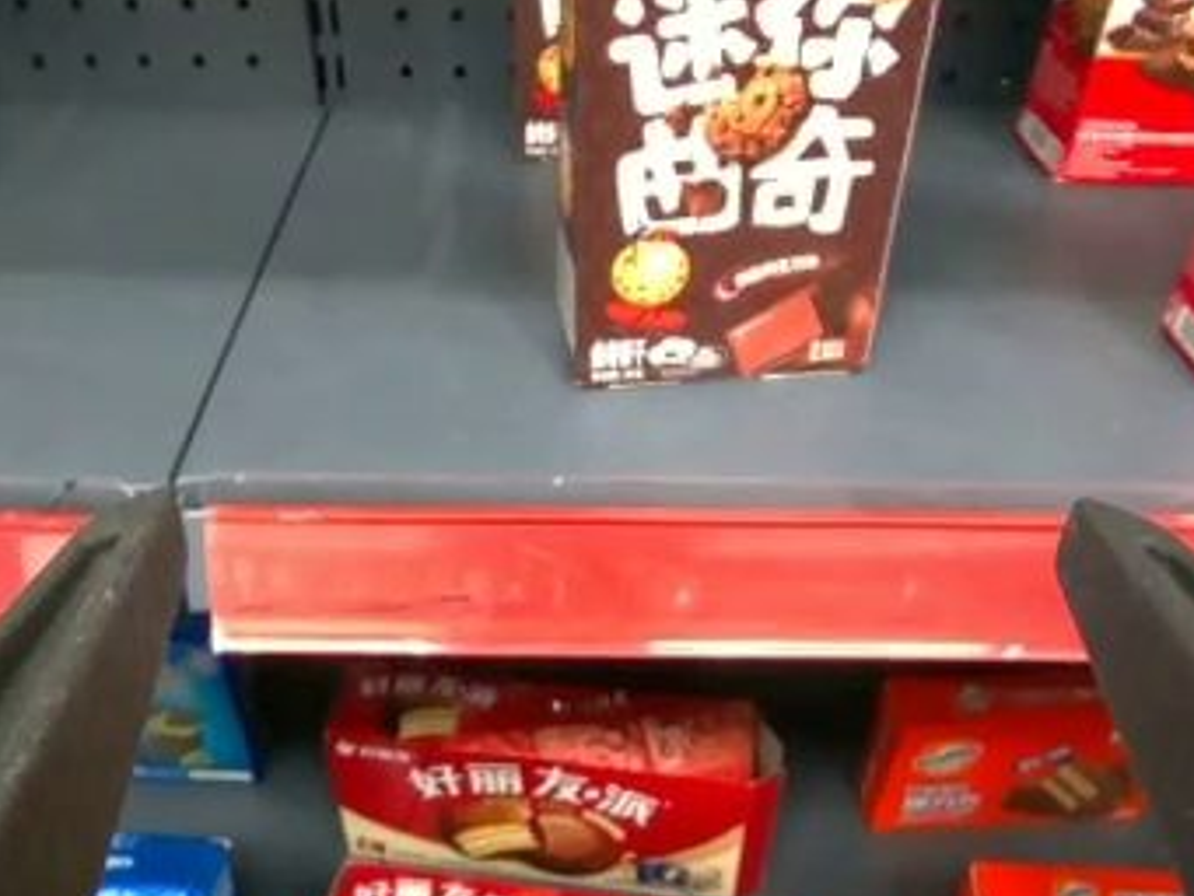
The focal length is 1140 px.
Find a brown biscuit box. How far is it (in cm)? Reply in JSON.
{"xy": [744, 40], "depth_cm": 27.4}
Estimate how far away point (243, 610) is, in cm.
30.2
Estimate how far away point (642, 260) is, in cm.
30.8
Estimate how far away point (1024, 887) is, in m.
0.563
